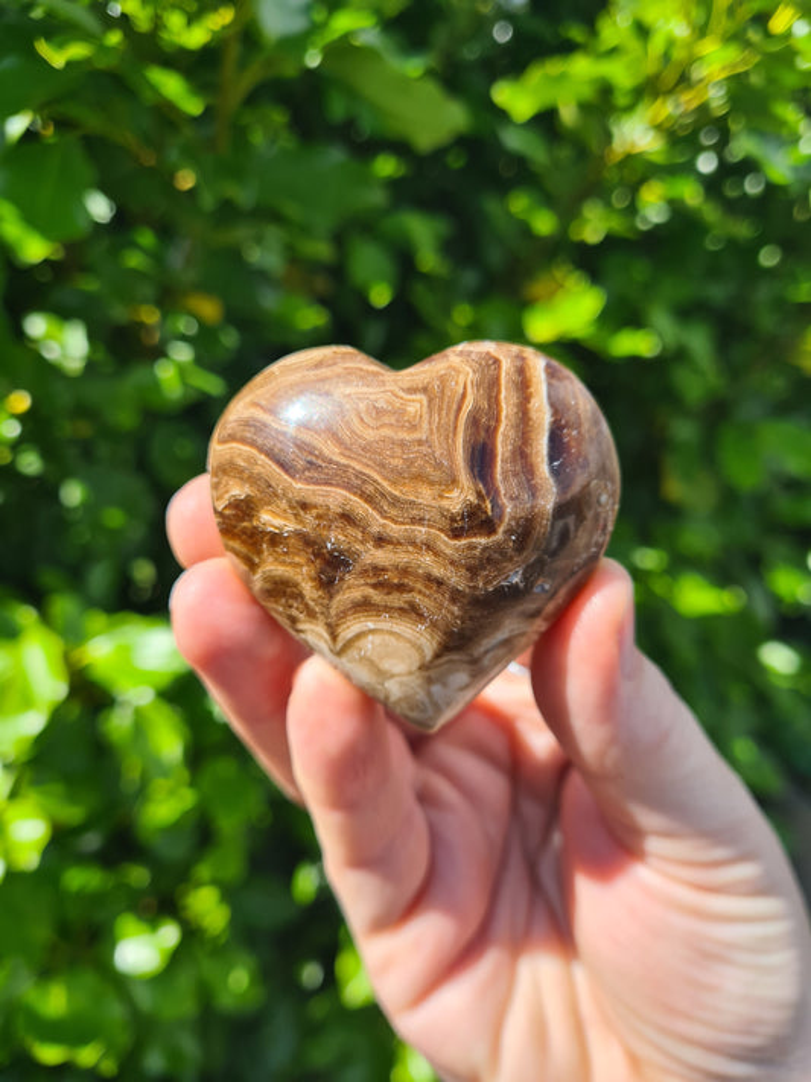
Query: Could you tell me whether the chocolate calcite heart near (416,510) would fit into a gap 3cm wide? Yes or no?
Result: No
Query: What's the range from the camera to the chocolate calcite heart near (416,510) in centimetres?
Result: Around 20.2cm
